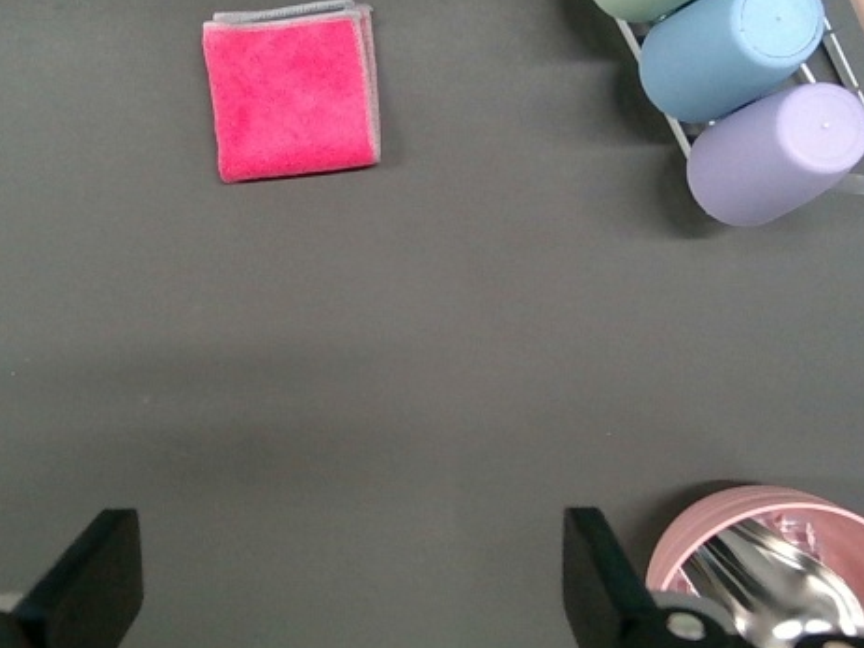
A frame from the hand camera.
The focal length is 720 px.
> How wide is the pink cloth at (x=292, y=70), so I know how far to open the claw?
About 119 millimetres
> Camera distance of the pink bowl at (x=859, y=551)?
About 550 millimetres
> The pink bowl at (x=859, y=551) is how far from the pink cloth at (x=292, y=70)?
About 565 millimetres
